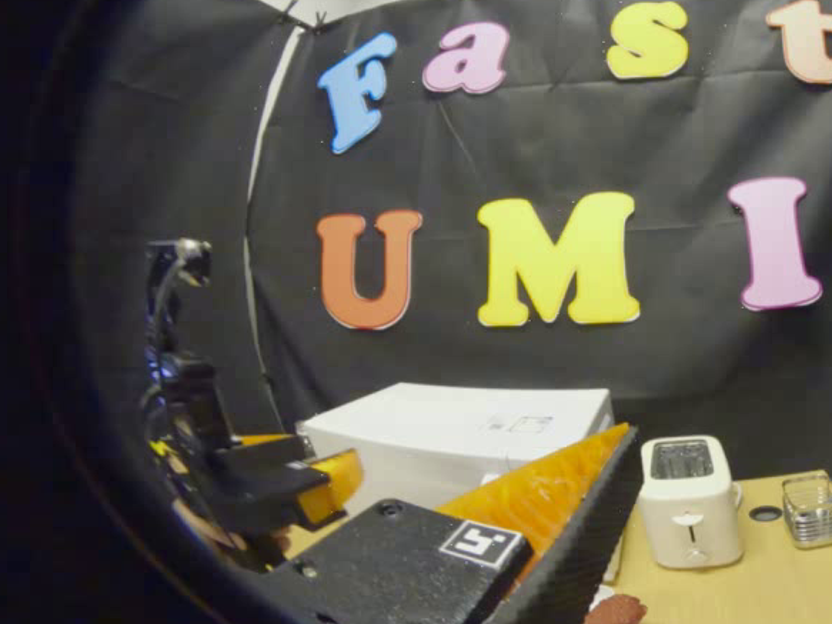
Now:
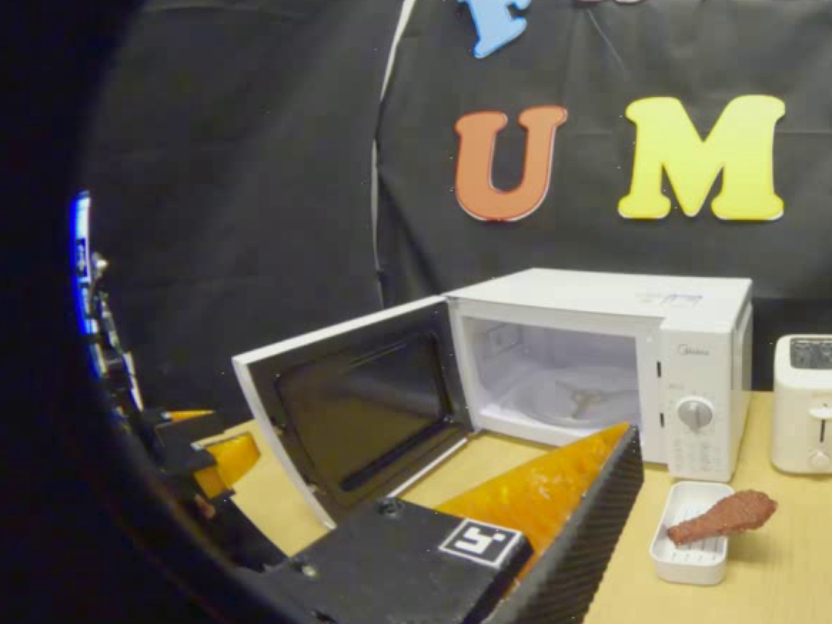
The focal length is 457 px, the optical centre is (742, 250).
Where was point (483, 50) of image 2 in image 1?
[340, 145]
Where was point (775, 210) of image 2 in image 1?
[631, 311]
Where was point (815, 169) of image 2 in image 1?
[668, 266]
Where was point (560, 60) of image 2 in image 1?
[413, 158]
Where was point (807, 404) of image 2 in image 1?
[670, 513]
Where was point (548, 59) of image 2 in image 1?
[402, 156]
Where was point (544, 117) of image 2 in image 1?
[400, 222]
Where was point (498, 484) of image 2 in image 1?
on the gripper
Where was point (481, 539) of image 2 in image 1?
on the gripper
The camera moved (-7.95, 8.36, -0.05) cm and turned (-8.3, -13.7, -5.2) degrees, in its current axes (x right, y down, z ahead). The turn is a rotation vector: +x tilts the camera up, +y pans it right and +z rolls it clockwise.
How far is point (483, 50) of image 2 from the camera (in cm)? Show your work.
Same point in image 1: (340, 145)
Lens distortion: too large to triangulate
Depth ≈ 91.7 cm
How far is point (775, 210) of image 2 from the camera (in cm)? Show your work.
Same point in image 1: (631, 311)
Lens distortion: too large to triangulate
Depth ≈ 94.9 cm
